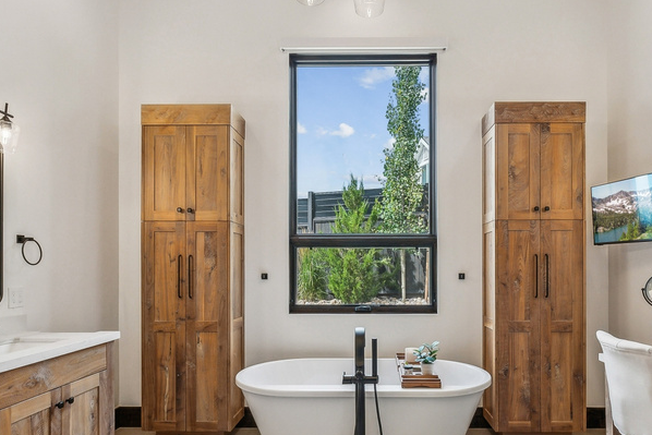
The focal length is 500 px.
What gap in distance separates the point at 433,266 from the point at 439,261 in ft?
0.26

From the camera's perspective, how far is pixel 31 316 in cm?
302

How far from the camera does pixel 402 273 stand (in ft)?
13.0

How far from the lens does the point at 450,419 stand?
2690 mm

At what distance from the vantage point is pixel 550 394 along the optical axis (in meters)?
3.28

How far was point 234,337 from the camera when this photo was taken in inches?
144

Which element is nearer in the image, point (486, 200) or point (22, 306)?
point (22, 306)

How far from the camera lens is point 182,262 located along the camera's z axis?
142 inches

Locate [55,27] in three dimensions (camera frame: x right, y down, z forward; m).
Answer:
(-1.68, -1.17, 3.46)

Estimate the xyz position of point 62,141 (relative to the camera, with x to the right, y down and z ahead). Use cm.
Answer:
(-167, -47, 345)

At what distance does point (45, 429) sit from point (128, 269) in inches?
75.3

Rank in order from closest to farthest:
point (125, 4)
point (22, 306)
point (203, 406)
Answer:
point (22, 306) < point (203, 406) < point (125, 4)

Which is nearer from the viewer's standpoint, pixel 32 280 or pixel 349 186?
pixel 32 280

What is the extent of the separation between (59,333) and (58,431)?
0.83 meters

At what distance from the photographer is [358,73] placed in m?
4.19

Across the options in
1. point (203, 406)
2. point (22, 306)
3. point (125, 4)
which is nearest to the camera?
point (22, 306)

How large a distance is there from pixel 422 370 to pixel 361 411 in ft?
1.84

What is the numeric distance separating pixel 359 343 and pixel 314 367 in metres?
0.96

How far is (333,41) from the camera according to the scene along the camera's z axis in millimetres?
4048

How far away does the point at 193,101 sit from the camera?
413 cm

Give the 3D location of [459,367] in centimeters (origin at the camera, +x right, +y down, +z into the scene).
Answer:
(92, 103, 329)

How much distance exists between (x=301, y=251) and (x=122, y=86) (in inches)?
74.8
